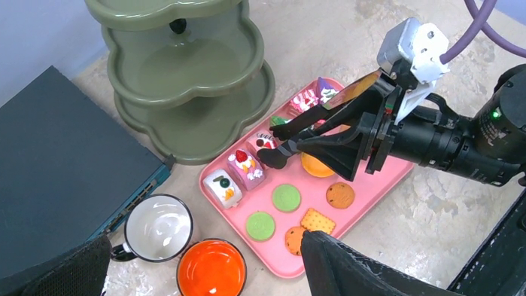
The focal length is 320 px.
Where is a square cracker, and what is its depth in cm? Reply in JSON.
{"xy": [315, 222], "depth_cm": 49.2}
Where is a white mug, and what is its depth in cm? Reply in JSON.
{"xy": [160, 231], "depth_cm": 42.2}
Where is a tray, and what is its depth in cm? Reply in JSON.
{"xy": [370, 184], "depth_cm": 51.3}
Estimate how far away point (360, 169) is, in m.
0.518
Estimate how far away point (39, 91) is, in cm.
54.7
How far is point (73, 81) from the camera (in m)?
0.604
